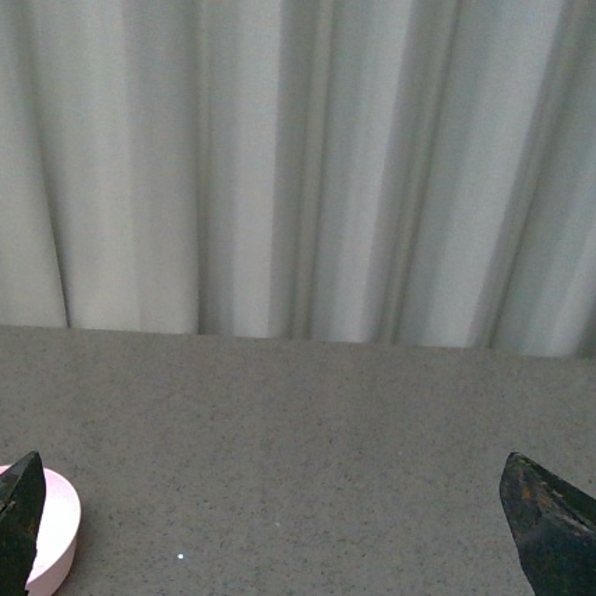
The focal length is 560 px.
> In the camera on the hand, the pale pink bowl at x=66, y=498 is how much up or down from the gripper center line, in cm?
Down 25.7 cm.
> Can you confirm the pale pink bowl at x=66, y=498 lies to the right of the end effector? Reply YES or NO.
NO.
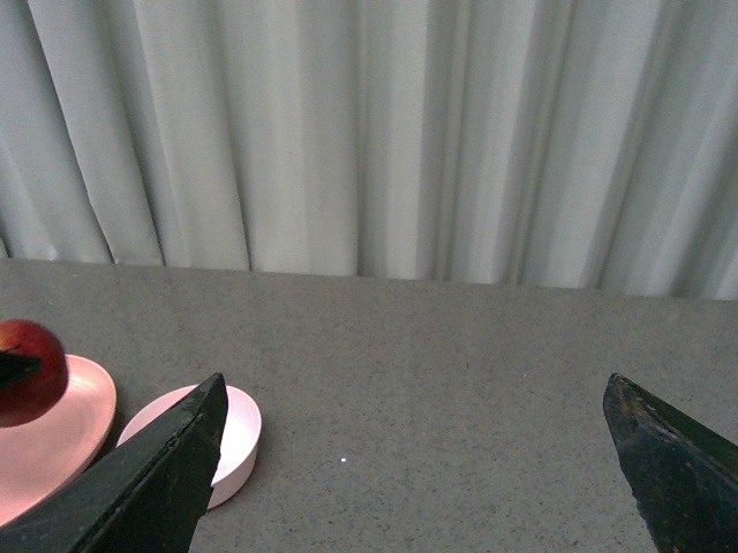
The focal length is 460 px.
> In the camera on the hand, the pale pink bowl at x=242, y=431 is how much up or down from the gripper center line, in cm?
Down 27.4 cm.
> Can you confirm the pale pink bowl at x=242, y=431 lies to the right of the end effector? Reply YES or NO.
NO.
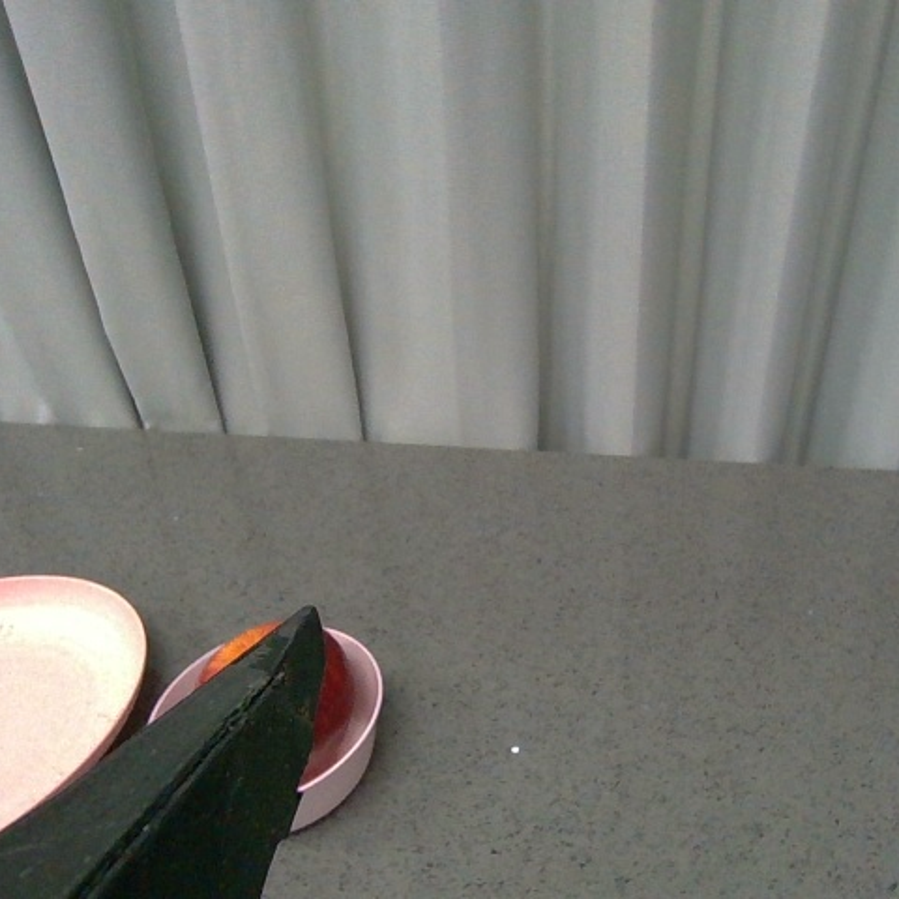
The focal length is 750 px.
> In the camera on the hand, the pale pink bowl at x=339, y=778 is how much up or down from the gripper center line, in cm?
Down 25.5 cm.
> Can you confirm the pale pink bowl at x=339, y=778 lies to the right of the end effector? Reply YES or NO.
NO.
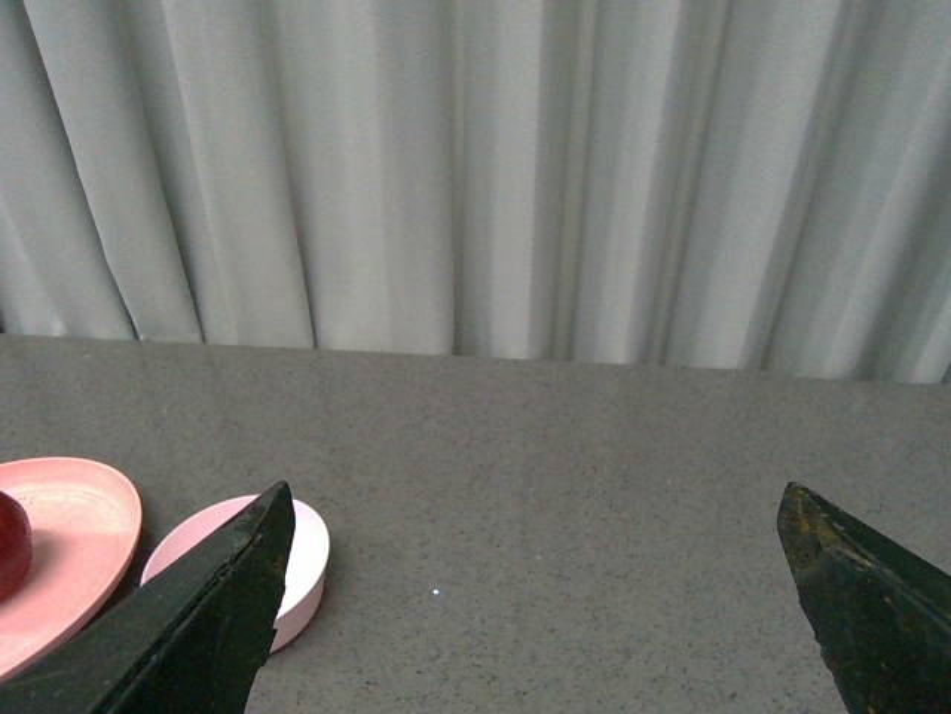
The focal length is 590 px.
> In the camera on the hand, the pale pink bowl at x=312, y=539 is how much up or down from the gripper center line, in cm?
Down 26.0 cm.
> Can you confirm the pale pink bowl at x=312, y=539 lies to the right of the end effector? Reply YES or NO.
NO.
